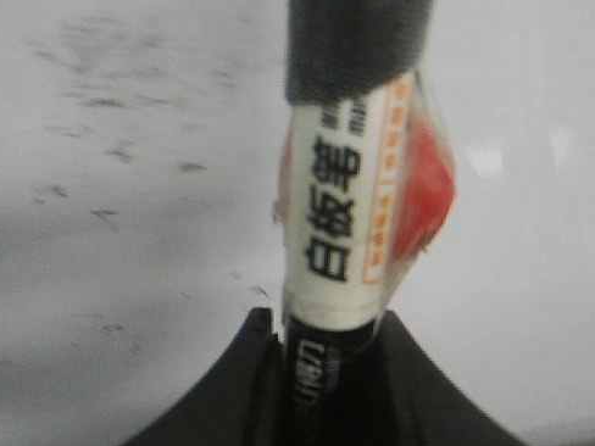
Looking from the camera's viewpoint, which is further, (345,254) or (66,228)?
(66,228)

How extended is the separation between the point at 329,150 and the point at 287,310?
32 mm

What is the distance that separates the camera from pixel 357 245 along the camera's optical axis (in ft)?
0.290

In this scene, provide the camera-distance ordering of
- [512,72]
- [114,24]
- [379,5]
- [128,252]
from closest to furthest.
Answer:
[379,5] → [114,24] → [512,72] → [128,252]

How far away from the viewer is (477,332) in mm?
244

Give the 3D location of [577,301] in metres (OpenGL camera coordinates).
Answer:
(0.113, -0.032, -0.238)

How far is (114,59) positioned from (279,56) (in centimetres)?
4.1

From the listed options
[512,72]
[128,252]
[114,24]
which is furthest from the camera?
[128,252]

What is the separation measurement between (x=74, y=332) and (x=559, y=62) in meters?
0.179

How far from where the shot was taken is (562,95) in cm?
17.4

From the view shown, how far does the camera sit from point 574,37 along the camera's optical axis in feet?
0.531

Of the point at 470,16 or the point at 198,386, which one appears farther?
the point at 470,16

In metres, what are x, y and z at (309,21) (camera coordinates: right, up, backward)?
(0.001, 0.025, -0.074)

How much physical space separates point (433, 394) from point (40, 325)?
6.48 inches

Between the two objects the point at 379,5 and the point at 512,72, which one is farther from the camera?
the point at 512,72

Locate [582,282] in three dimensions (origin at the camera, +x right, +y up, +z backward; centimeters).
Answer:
(11.1, -2.3, -23.0)

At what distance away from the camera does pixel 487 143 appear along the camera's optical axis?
0.596 ft

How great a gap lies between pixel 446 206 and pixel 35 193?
4.89 inches

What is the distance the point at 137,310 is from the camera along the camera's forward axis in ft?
0.690

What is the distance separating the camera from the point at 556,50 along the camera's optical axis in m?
0.164

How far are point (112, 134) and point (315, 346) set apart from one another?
0.096 m

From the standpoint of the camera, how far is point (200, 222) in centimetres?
18.9

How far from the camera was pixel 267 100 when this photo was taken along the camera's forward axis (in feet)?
0.535
